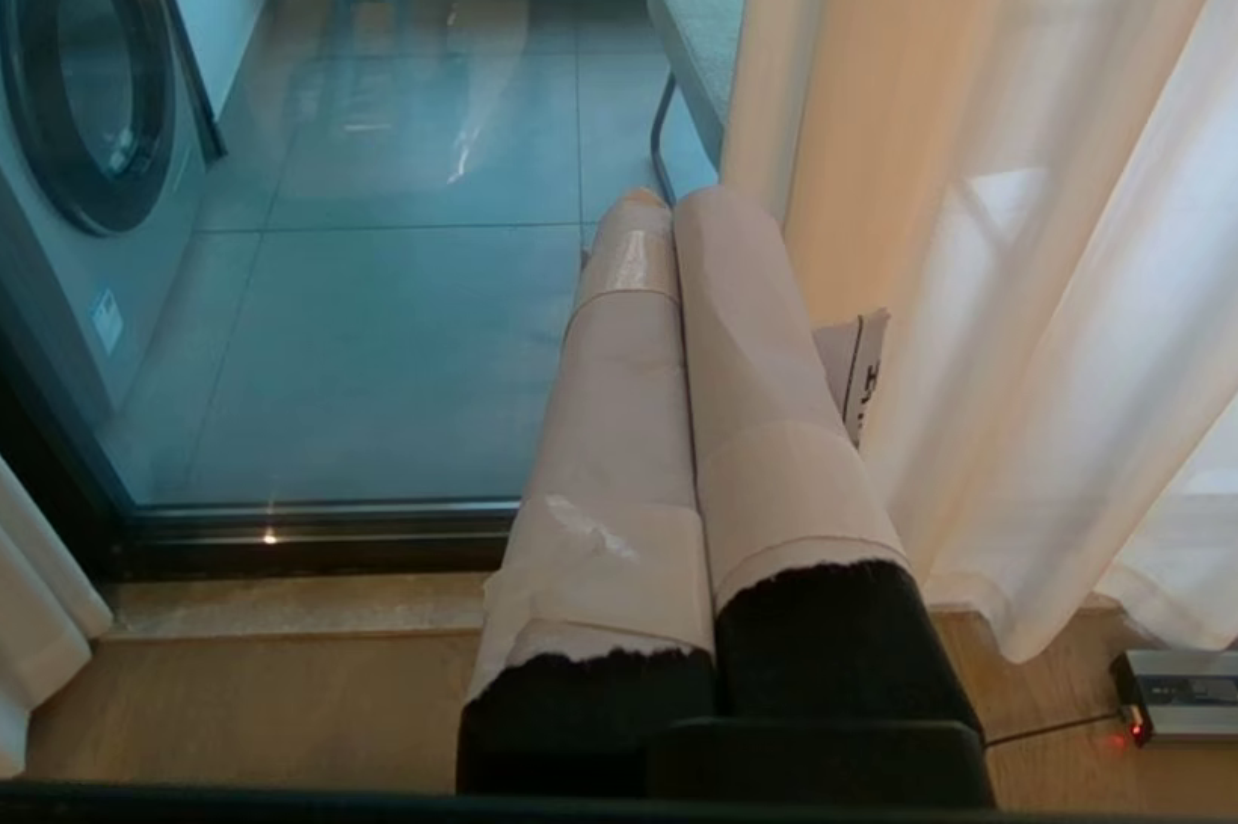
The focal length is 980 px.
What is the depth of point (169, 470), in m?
1.23
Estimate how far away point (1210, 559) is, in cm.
114.8
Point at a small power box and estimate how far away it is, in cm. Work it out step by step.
Pixel: (1205, 697)
Edge pixels: (1222, 744), (1224, 652)
Span in pixels = √((1224 − 1222)² + (744 − 652)²) = 92 px
True span ≈ 10.8 cm
Distance = focal length × true span / span in pixels = 980 × 10.8 / 92 = 115.0 cm
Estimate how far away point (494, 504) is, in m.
1.31
